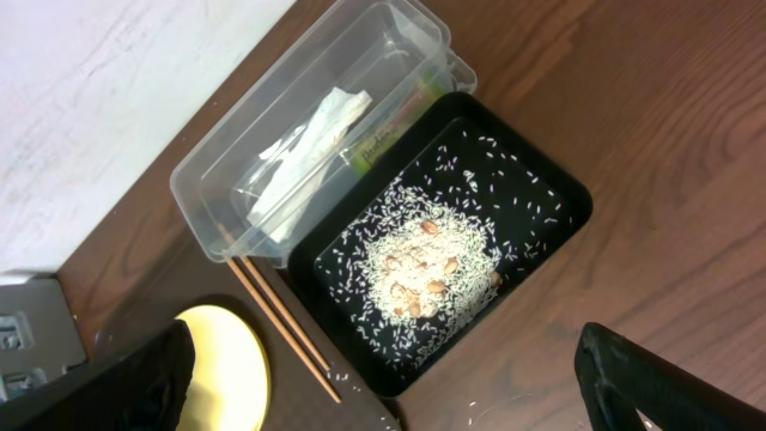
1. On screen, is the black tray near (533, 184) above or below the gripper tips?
above
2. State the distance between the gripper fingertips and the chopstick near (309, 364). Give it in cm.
37.0 centimetres
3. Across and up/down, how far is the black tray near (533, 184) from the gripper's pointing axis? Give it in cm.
15.1 centimetres to the right and 6.3 centimetres down
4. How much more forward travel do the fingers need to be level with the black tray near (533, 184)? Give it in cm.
29.3 centimetres
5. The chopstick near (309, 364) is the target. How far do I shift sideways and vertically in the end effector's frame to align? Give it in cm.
8.0 centimetres to the left and 26.0 centimetres down
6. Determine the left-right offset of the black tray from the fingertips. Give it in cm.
15.1 centimetres to the right
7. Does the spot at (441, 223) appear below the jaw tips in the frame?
no
